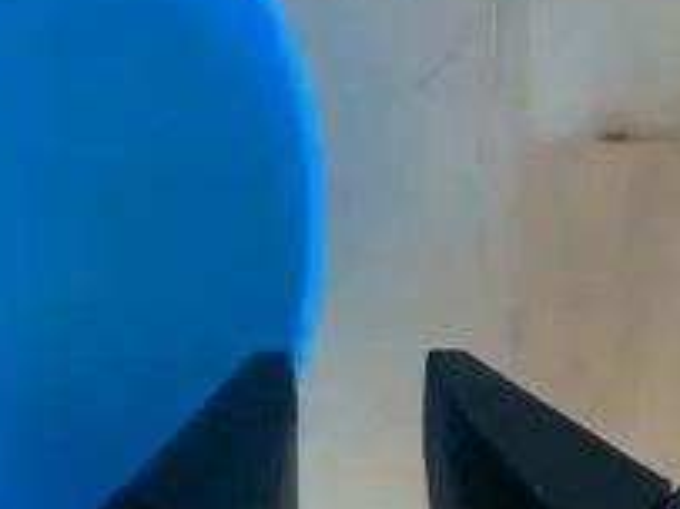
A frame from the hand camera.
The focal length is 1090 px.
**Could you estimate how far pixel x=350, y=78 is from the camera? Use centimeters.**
16.9 cm

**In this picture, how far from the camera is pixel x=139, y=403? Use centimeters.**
17.4 cm

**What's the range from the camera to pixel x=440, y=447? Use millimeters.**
103 mm

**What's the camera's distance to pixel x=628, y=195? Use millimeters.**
161 mm

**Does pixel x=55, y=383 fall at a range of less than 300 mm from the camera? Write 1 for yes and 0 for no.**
1

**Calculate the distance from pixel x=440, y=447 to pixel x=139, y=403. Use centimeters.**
8.3 cm

